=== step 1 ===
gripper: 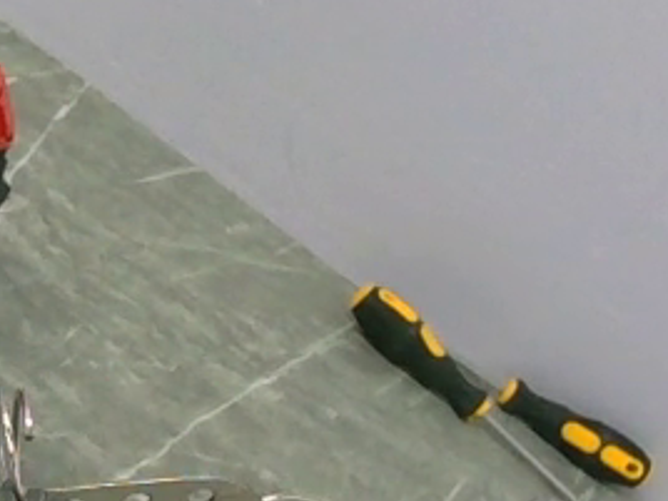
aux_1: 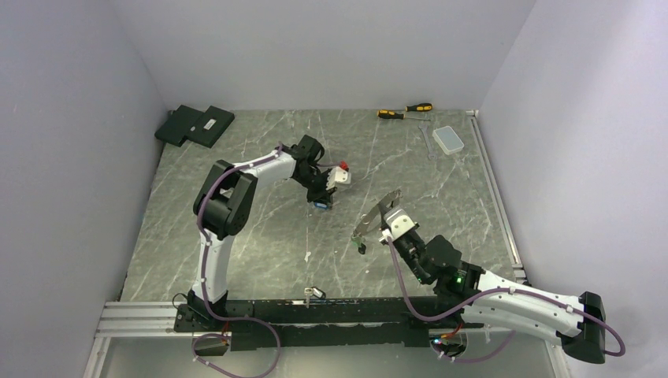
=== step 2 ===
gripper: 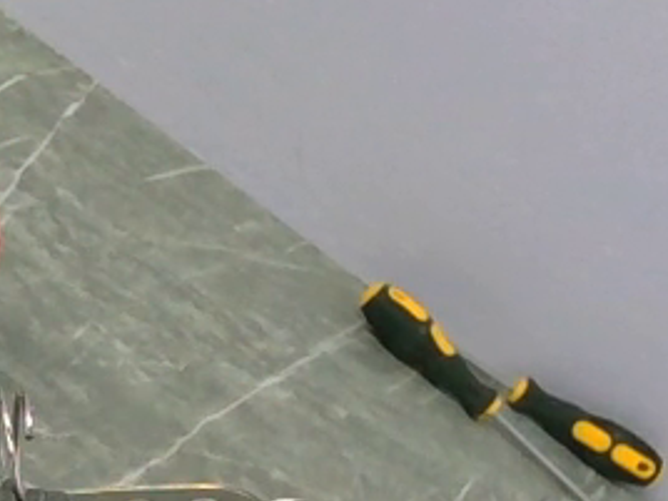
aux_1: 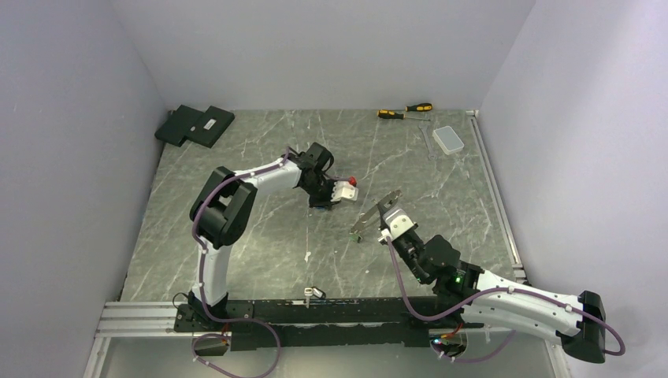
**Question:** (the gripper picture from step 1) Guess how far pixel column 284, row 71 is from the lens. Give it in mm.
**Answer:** 694 mm

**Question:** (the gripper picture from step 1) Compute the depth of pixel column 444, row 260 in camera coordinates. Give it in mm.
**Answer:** 717 mm

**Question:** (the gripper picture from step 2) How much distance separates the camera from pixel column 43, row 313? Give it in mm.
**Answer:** 523 mm

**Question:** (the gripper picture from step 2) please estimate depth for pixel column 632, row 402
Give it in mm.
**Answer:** 723 mm

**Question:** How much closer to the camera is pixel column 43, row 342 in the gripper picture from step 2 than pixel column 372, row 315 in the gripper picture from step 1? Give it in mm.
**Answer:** 169 mm

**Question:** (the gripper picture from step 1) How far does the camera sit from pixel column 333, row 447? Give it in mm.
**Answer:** 588 mm

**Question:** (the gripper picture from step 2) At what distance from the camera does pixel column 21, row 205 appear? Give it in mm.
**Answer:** 572 mm

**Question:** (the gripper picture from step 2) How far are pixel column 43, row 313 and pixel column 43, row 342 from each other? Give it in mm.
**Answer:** 21 mm

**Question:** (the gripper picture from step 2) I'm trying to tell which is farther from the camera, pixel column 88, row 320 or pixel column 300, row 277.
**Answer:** Pixel column 300, row 277

